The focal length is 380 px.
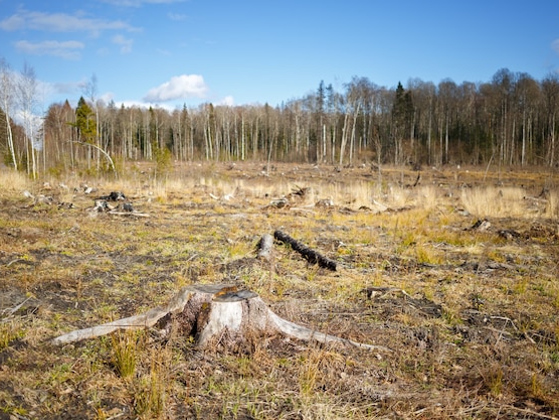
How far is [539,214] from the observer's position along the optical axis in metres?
11.4

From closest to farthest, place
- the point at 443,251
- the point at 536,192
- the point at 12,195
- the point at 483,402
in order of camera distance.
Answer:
1. the point at 483,402
2. the point at 443,251
3. the point at 12,195
4. the point at 536,192

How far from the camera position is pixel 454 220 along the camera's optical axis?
35.4 ft

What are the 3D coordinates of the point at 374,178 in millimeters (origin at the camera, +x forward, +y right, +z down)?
(23614, 5859, -1921)

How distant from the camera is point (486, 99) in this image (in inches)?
1796

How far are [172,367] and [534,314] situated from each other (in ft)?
12.7

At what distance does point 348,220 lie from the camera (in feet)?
35.3

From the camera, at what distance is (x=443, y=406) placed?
2.54m

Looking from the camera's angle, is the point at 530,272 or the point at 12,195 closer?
the point at 530,272

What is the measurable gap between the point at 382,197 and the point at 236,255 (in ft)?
29.4

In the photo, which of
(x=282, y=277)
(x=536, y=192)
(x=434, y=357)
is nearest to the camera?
(x=434, y=357)

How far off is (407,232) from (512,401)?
20.7 feet

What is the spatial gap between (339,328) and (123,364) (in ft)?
6.27

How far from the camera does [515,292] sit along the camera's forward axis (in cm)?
494

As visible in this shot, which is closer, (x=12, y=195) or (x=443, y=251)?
(x=443, y=251)

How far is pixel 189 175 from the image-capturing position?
22.8 meters

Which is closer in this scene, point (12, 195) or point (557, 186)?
point (557, 186)

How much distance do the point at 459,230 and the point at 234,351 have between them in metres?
7.82

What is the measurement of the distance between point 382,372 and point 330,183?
56.8ft

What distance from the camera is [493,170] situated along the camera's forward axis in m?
30.6

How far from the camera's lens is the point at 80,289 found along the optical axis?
469 cm

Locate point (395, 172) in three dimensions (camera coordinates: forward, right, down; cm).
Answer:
(2813, 854, -273)

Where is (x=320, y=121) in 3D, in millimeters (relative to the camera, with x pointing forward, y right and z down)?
(46697, 4959, -10752)
